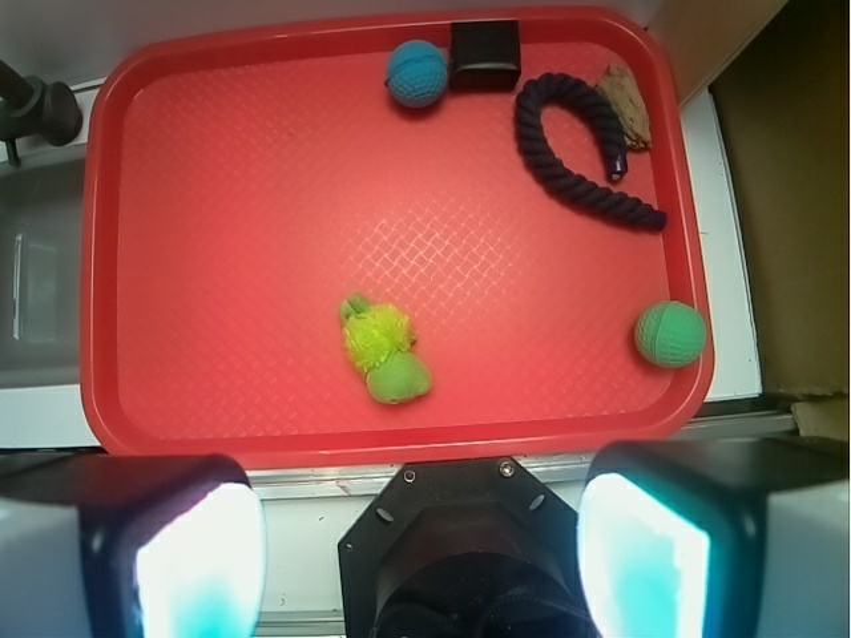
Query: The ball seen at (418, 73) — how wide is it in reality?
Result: Roughly 41 millimeters.
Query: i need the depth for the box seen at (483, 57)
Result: Roughly 294 millimeters.
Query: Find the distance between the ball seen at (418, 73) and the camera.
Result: Roughly 286 millimeters.
